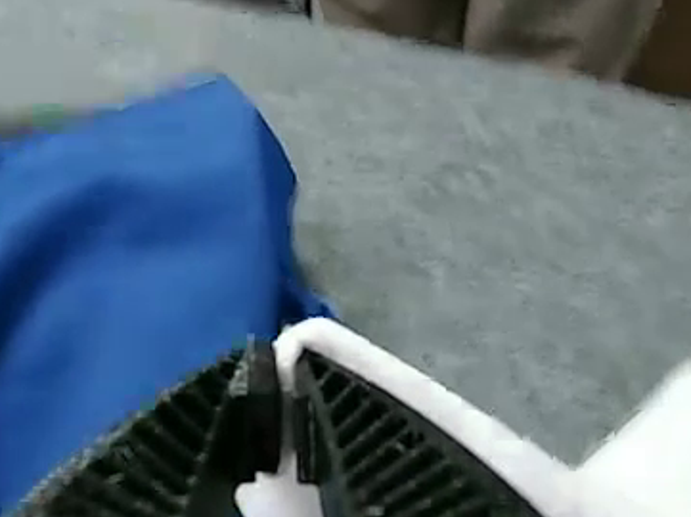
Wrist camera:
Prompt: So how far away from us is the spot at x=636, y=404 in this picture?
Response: 255 millimetres

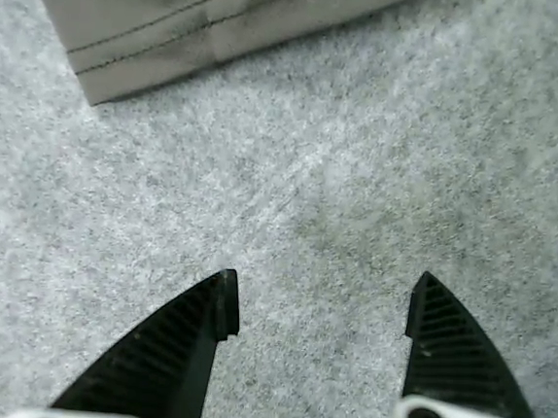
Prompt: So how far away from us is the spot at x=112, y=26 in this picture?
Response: 130 millimetres

